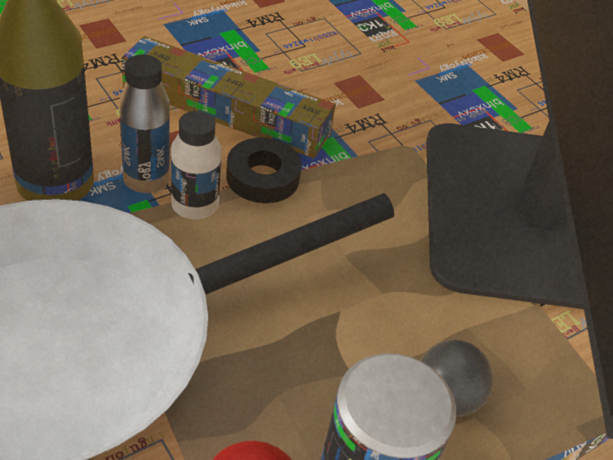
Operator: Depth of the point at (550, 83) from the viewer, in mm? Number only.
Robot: 752
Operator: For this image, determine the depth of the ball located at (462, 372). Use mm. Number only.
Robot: 623
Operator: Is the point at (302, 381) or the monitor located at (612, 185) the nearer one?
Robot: monitor located at (612, 185)
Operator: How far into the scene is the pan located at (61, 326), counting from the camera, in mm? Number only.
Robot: 672
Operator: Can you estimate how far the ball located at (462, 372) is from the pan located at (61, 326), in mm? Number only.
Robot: 305
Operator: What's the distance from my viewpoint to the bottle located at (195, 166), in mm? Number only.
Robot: 725
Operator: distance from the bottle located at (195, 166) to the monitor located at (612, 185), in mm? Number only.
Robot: 330
